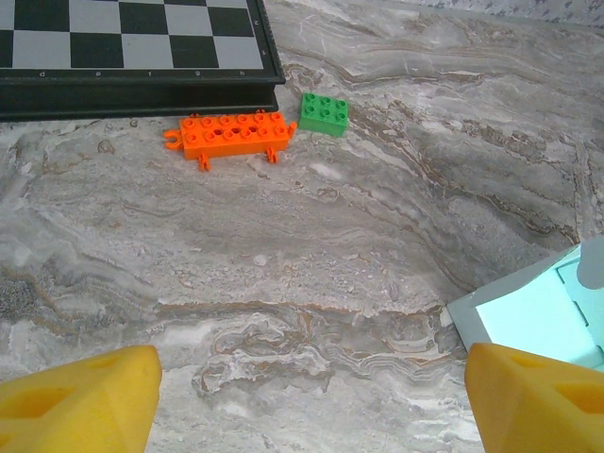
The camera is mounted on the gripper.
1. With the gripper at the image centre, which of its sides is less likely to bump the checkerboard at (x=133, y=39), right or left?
Right
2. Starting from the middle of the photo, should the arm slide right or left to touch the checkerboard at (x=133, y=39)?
Left
